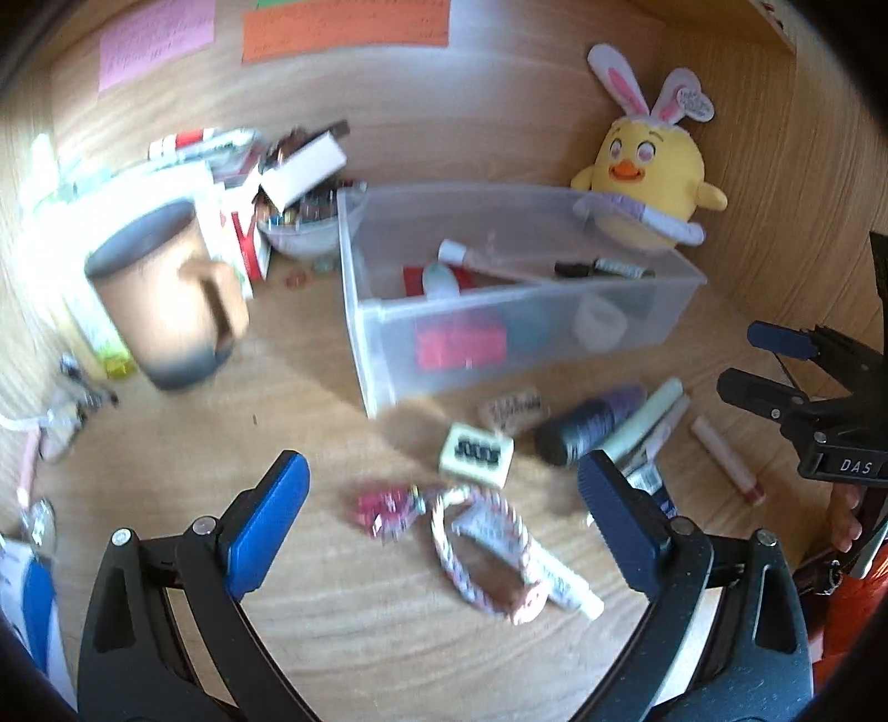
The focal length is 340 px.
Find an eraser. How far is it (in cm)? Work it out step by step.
Position in the image: (476, 455)
Edges: (443, 445), (510, 464)
Apparent span = sqrt((510 - 443)^2 + (464 - 445)^2) = 70 px
True span: about 3.4 cm
Depth = focal length * true span / apparent span = 340 * 3.4 / 70 = 16.5 cm
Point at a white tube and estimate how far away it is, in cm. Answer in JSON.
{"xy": [571, 592], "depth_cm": 11.6}
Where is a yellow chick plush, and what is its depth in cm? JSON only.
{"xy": [649, 159], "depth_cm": 27.2}
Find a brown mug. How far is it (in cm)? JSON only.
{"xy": [177, 306], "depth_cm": 15.1}
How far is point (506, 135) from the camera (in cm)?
33.5
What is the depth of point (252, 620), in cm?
10.5
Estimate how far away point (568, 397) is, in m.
0.209
